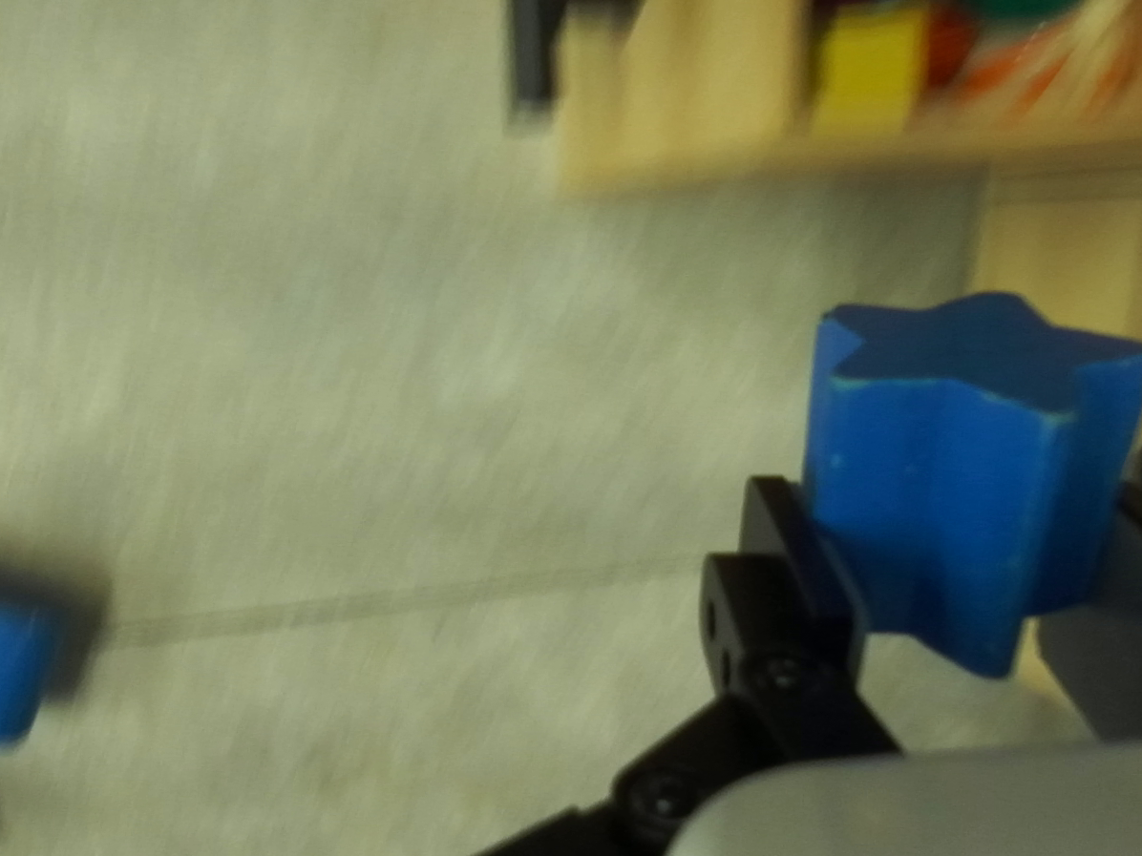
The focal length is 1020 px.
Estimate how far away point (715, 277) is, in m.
0.35
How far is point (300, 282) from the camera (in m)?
0.31
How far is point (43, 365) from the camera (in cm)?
29.7
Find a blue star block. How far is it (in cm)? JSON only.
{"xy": [977, 402], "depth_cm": 12.7}
